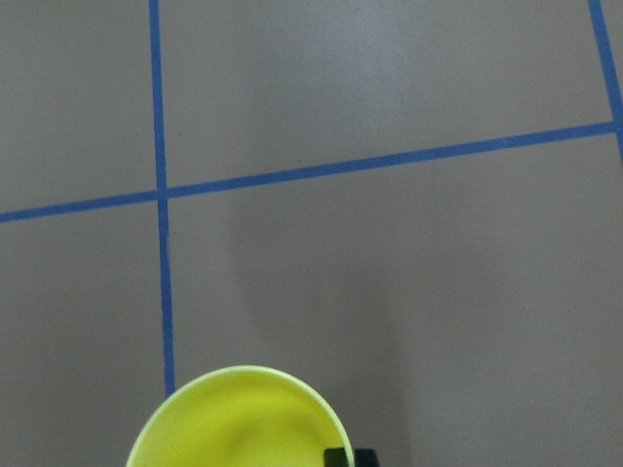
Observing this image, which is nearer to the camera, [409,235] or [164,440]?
[164,440]

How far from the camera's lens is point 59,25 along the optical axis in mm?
444

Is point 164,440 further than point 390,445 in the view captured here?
No

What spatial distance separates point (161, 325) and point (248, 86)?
231 millimetres

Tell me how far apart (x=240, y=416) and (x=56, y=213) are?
0.307m

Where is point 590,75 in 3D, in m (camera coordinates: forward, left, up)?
(0.379, -0.236, 0.133)

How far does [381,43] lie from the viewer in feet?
1.325

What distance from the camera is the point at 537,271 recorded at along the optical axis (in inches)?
14.50

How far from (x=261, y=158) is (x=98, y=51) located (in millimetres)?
197

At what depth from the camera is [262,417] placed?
0.227 m

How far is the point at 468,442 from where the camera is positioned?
0.361 m

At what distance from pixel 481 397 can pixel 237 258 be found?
0.235 meters

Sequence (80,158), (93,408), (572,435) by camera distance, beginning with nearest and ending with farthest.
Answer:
(572,435) → (93,408) → (80,158)

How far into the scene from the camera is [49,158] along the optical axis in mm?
429

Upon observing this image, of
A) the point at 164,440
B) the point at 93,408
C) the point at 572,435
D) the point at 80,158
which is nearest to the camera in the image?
the point at 164,440

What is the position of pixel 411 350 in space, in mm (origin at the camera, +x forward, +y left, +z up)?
(374, -83, -99)

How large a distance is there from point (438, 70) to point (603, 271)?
217mm

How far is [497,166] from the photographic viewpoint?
381 millimetres

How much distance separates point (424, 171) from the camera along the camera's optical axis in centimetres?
38.7

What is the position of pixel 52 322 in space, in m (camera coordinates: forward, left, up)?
(0.412, 0.238, -0.083)

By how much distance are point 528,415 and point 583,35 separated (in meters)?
0.323

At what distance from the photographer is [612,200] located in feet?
1.204

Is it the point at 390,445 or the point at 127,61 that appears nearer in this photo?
the point at 390,445
